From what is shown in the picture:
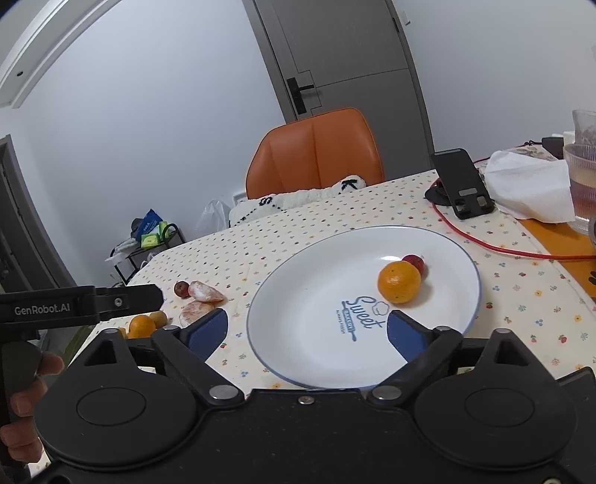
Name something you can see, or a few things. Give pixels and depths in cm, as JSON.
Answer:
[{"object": "orange", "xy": [399, 281], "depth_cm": 22.9}, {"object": "white plate", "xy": [291, 335], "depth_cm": 25.0}, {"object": "dark red fruit", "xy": [181, 289], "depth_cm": 38.7}, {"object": "dotted tablecloth", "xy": [298, 227], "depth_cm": 48.4}, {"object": "small red fruit", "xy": [414, 263], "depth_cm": 25.5}]

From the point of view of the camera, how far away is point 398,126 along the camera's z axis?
5.243 feet

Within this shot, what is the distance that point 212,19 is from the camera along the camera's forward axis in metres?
1.254

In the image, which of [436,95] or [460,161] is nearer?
[460,161]

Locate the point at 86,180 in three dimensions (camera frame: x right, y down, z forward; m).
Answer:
(-1.836, -0.554, 1.737)

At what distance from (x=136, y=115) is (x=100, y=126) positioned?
1.227 ft

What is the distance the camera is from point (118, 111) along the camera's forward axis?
150.5cm

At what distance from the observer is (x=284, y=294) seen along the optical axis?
288mm

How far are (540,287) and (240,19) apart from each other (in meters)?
1.910

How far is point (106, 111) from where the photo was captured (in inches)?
58.86

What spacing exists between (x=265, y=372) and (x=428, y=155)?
1.832 metres

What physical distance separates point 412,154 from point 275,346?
1773 millimetres

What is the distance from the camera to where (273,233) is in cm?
50.1

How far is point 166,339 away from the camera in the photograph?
0.260 ft

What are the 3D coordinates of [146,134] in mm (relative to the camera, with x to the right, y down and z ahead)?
(-1123, -788, 1607)

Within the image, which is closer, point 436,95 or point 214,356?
point 214,356

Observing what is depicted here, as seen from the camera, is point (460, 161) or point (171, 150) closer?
point (460, 161)

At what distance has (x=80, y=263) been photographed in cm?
212.2
